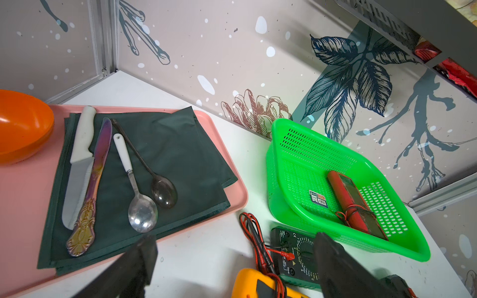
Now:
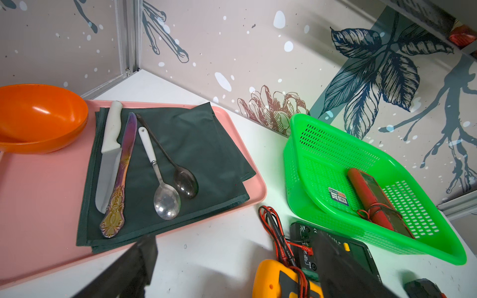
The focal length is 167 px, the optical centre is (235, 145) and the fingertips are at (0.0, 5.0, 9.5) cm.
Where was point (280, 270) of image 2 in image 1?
[258, 278]
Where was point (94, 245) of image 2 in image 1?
[58, 266]
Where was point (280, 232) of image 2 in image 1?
[260, 239]
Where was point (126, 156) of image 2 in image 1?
[99, 165]
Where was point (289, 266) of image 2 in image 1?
[268, 273]
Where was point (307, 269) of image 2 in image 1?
[285, 274]
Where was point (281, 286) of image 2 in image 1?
[259, 295]
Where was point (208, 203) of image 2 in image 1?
[187, 212]
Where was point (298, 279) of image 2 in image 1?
[276, 286]
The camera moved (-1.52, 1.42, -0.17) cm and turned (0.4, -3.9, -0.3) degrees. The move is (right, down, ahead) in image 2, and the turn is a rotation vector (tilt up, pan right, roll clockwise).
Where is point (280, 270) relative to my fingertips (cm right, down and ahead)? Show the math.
Match in image 1: (258, 278)
Lens distortion: small, but non-square pixels can throw off triangulation
Depth by eye ≈ 22.4 cm
Right of the camera ≈ 6.0 cm
Down from the camera ≈ 15.7 cm
From the fingertips = (right, down, depth) - fingertips = (6.0, 15.7, 22.4) - (0.0, 5.0, 9.5) = (6.0, 10.7, 12.9) cm
Between the fingers? no
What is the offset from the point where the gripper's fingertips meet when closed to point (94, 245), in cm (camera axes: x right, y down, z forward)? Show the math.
Match in image 1: (58, 266)
Lens distortion: small
With the camera's turn undone = (58, 266) rotated by (-0.4, 3.9, 0.3) degrees = (79, 259)
Parallax in x = 79 - 94 = -15 px
Pixels from centre = 79 - 235 = -156 px
Depth = (focal length * move right - pixels from centre * move ahead) / parallax = (167 * (-1.52) - (-156) * (-0.17)) / (-15) = (-253.84 - 26.52) / (-15) = -280.36 / (-15) = 18.7 cm
Right of the camera ≈ -15.8 cm
Down from the camera ≈ 10.5 cm
From the fingertips = (right, down, depth) - fingertips = (-15.8, 10.5, 18.7) - (0.0, 5.0, 9.5) = (-15.8, 5.5, 9.2) cm
Between the fingers? no
